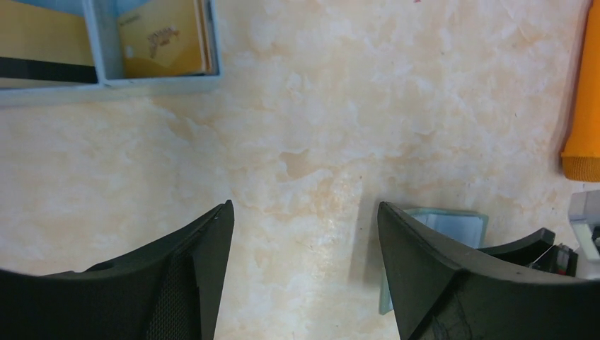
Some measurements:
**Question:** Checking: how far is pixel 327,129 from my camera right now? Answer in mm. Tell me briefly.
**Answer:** Roughly 308 mm.

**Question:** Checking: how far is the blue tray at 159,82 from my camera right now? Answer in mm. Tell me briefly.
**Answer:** Roughly 198 mm.

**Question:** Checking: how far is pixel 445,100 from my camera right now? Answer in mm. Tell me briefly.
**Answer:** Roughly 341 mm.

